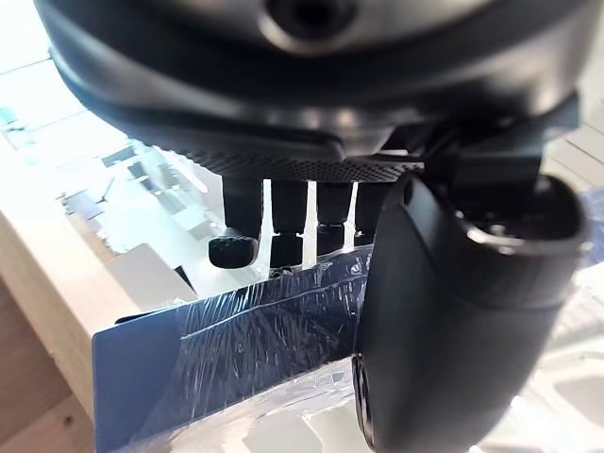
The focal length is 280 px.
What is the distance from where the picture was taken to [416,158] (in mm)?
67

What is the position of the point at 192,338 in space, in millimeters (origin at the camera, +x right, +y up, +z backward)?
(-40, -32, -93)

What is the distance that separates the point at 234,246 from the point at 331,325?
6.8cm

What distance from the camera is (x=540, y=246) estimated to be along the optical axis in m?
0.04

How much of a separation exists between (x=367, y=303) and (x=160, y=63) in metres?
0.06

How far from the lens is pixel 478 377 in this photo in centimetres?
4.9

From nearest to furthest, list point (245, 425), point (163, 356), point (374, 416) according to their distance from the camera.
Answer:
point (374, 416) < point (163, 356) < point (245, 425)

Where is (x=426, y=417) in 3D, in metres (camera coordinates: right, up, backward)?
(0.023, -0.036, -0.057)

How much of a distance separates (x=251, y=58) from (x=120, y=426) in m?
0.10

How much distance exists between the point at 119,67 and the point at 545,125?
2.67 inches

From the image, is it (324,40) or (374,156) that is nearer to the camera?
(324,40)

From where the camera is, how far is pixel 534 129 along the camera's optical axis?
4.6 centimetres

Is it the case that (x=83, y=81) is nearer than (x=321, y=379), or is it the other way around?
(x=83, y=81)

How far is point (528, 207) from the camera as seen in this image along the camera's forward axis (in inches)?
1.87

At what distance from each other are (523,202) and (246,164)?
6.6 cm

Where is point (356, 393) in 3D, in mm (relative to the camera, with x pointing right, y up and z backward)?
(12, -43, -79)

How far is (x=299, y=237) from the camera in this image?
0.496 ft

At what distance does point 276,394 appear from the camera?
100 millimetres

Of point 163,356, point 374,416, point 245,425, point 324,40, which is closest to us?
point 324,40

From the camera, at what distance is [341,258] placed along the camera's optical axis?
0.357 ft

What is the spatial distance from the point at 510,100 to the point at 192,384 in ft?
0.35

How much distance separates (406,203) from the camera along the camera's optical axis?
5.3cm

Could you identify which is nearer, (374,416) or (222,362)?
(374,416)
